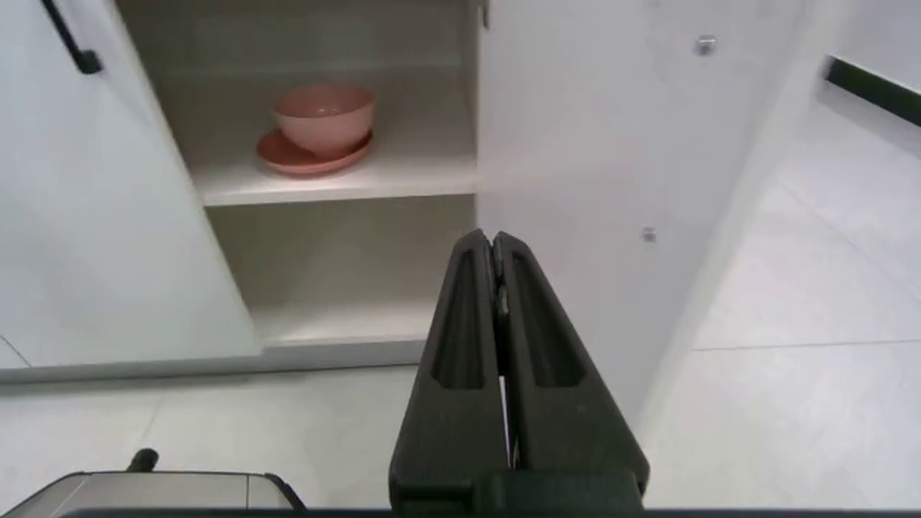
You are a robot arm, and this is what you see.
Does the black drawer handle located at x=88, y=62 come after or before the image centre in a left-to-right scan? before
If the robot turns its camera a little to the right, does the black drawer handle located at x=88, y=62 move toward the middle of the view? no
